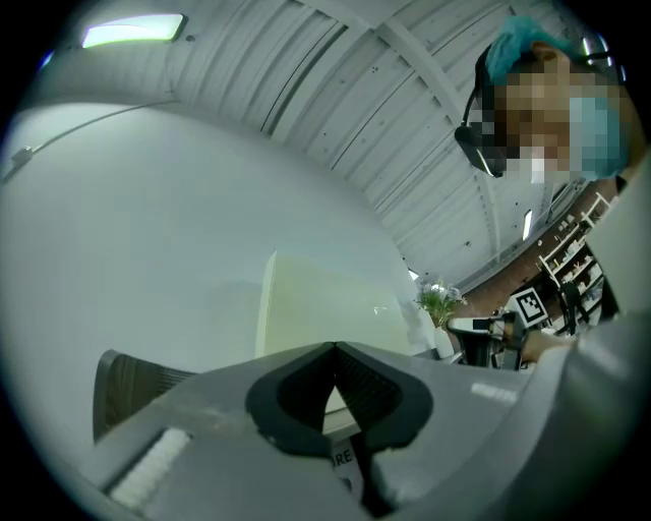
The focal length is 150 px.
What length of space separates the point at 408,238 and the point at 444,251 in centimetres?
117.0

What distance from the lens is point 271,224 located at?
423mm

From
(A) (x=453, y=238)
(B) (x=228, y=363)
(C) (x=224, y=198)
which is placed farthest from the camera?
(A) (x=453, y=238)

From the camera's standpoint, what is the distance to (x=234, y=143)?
60.0cm

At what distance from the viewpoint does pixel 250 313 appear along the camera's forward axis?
0.819 feet

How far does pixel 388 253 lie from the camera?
0.851 meters

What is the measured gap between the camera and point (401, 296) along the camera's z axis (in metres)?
0.636

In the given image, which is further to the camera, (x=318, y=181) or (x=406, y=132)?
(x=406, y=132)

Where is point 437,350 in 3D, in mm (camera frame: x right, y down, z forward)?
(438, 353, 499)

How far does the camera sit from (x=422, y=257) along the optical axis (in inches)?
110.40

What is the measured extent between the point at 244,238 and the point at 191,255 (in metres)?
0.127

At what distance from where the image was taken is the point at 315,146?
3.924 feet

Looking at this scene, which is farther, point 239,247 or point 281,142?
point 281,142

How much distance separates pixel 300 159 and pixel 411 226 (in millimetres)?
1827

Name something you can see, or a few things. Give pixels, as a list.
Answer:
- pale panel (315, 304)

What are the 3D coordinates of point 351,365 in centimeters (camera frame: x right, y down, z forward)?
(1.3, 6.4, 8.5)

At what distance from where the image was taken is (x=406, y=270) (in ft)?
2.926

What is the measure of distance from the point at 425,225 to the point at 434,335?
2106 millimetres
